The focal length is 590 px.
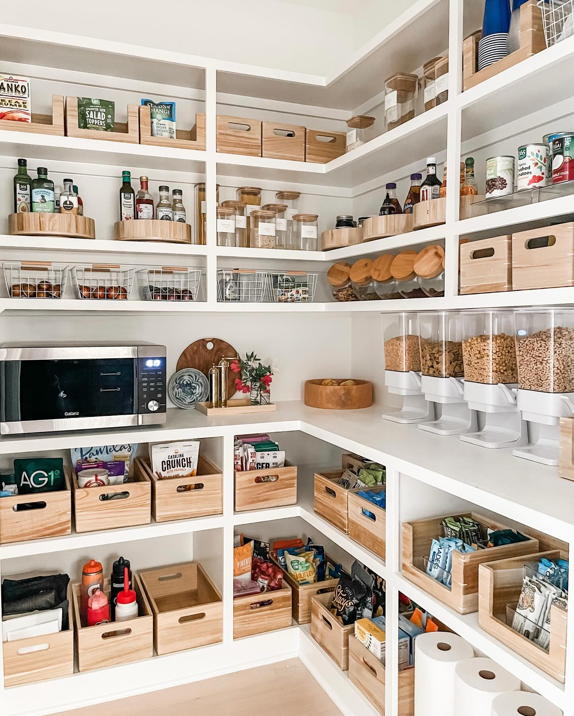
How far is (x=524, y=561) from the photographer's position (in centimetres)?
145

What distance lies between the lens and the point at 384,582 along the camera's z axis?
6.74 feet

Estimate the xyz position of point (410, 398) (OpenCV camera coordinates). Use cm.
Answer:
(49, 16, 234)

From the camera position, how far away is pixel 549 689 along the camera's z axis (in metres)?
1.16

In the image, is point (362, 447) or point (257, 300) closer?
point (362, 447)

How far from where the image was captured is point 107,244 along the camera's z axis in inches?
87.0

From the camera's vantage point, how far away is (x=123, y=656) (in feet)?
6.98

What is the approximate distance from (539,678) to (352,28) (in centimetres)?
281

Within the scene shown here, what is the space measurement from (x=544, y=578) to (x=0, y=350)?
173 centimetres

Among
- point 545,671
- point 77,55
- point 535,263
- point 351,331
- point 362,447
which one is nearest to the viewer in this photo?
point 545,671

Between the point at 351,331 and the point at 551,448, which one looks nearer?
the point at 551,448

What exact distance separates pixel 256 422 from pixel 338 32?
1.93 m

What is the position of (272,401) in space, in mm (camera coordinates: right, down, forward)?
(-71, 207, 2789)

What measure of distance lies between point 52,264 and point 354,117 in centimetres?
132

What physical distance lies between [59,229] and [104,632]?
4.75 feet

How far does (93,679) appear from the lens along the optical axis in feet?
6.83

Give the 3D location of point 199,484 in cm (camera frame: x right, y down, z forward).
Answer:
(-33, 48, 223)

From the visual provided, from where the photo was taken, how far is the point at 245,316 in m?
2.72

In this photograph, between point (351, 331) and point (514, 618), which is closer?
point (514, 618)

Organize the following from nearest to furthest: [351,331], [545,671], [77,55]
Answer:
[545,671] → [77,55] → [351,331]

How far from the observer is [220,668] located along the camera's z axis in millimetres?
2250

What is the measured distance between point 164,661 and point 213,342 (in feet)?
4.24

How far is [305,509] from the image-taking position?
230cm
